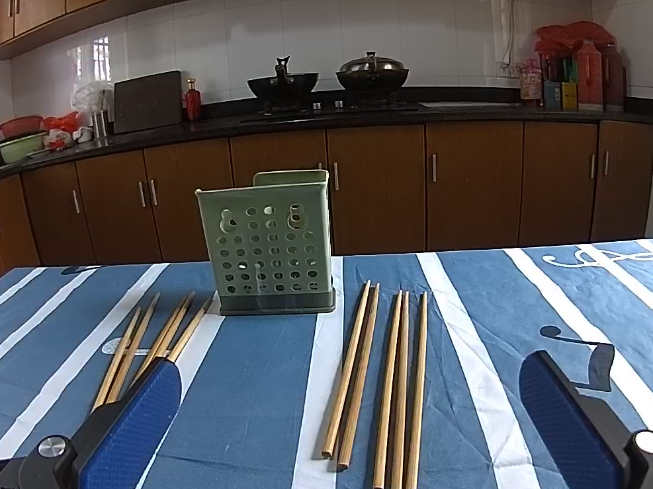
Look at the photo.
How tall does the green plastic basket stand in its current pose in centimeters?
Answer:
14.2 centimetres
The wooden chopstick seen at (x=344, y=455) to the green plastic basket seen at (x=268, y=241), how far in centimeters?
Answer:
22.9 centimetres
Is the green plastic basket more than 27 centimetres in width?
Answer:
no
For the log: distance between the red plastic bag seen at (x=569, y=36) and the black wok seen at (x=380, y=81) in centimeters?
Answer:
107.1 centimetres
